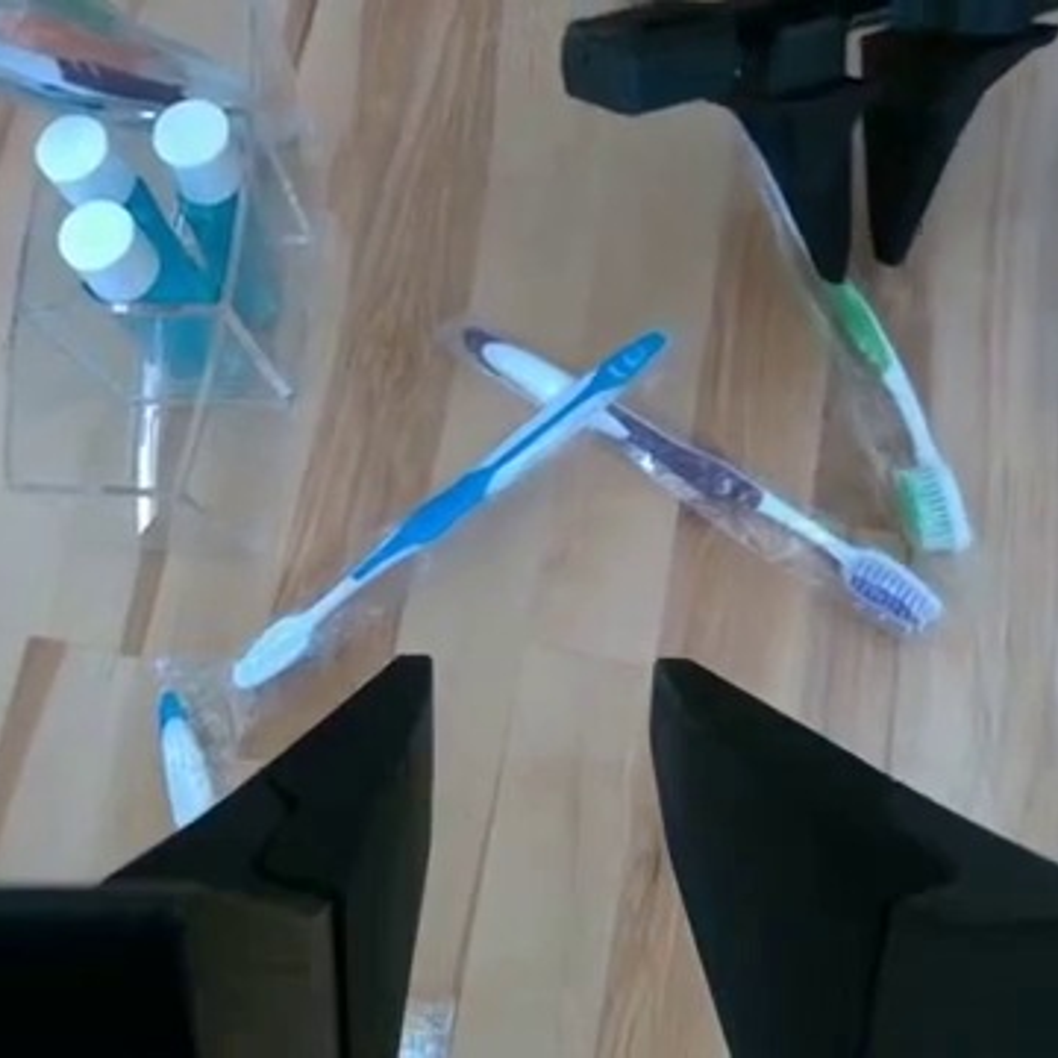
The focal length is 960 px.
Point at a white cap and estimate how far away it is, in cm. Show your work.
Pixel: (195, 142)
Edge pixels: (182, 104), (215, 205)
Apparent size = √((215 − 182)² + (205 − 104)²) = 106 px
True size ≈ 3.0 cm
Depth = focal length × true size ÷ apparent size = 960 × 3.0 ÷ 106 = 27.2 cm
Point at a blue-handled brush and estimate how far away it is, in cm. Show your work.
Pixel: (286, 642)
Edge pixels: (235, 682), (662, 337)
Apparent size = √((662 − 235)² + (682 − 337)²) = 549 px
True size ≈ 18.6 cm
Depth = focal length × true size ÷ apparent size = 960 × 18.6 ÷ 549 = 32.5 cm
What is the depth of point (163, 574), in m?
0.346
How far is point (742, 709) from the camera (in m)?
0.090
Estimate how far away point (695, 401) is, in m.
0.338
